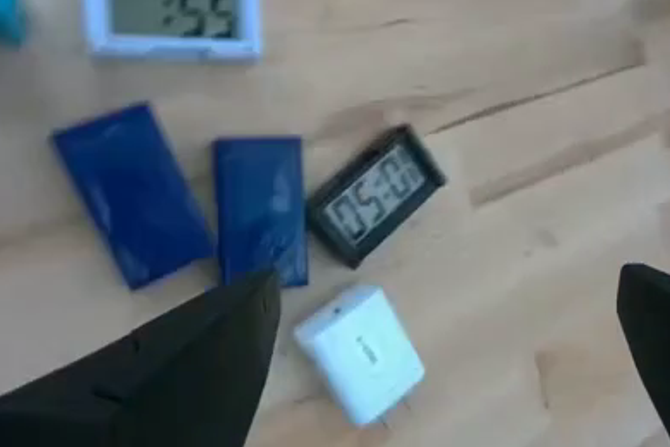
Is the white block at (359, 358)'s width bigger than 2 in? no
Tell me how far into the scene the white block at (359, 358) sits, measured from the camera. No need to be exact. Close to 0.22 m.
